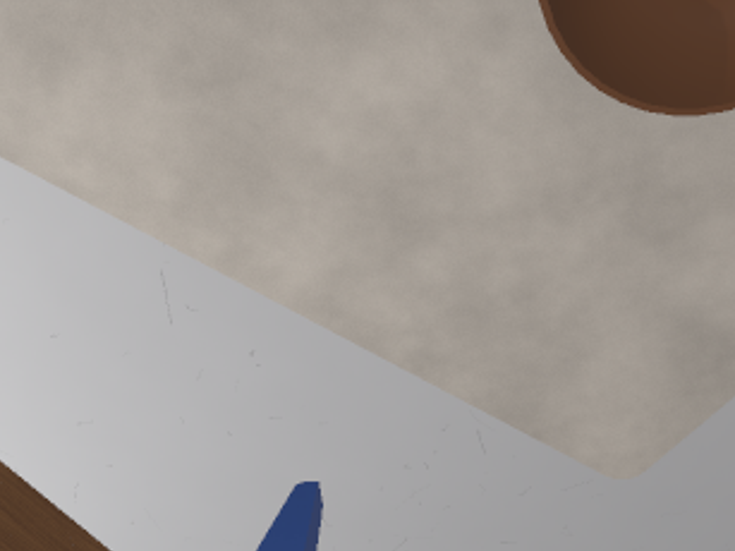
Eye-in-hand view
Along the camera's viewing axis, pixel (726, 238) is 40.5 cm out.
Along the camera's viewing axis, pixel (551, 106) is 37.7 cm out.
Along the camera's viewing axis, pixel (642, 137) is 38.1 cm out.
Along the camera's viewing axis, pixel (640, 180) is 39.3 cm out.
Along the camera's viewing axis, pixel (664, 283) is 42.3 cm out.
